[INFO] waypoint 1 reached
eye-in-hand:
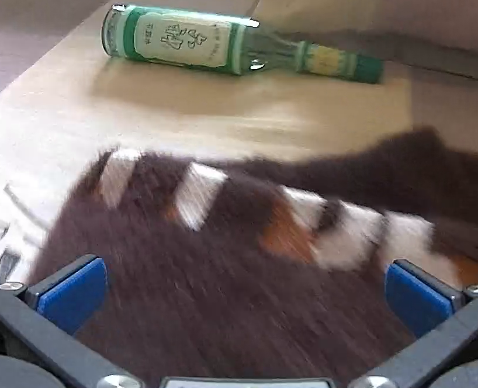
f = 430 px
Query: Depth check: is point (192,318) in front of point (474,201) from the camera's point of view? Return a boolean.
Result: True
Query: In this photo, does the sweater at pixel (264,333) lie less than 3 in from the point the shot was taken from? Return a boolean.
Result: False
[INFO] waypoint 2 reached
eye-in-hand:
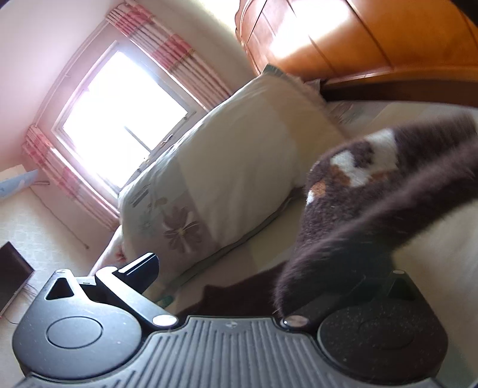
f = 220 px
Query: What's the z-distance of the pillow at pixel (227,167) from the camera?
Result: 16.9 in
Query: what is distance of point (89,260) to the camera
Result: 87.5 in
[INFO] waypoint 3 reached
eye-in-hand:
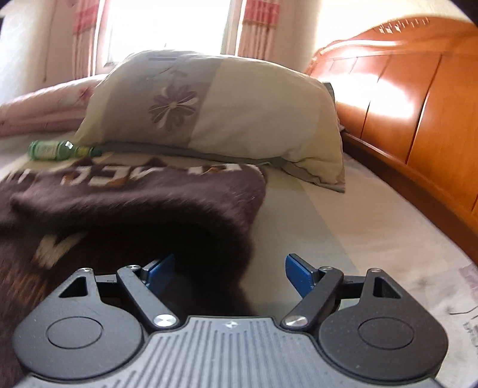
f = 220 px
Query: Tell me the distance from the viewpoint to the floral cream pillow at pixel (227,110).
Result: 16.3 in
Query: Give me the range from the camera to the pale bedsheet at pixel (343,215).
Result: 12.5 in
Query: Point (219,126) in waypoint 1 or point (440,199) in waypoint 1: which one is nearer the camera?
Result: Point (440,199) in waypoint 1
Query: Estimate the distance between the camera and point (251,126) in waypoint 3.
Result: 16.3 in
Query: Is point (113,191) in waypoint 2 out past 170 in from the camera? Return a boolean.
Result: False
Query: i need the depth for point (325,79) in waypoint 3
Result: 39.4 in
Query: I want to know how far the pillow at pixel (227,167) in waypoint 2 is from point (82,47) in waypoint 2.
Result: 105.6 in
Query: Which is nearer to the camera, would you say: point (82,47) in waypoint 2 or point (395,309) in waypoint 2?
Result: Point (395,309) in waypoint 2
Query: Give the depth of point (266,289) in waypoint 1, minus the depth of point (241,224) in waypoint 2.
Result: -10.0 in
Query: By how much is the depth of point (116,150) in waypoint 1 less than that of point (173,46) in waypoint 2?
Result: 58.1 in
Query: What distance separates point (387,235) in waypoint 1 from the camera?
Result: 8.2 in
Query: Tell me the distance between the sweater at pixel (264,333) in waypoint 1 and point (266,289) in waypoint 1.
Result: 0.9 in
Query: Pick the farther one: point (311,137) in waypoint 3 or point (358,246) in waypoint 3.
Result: Point (311,137) in waypoint 3
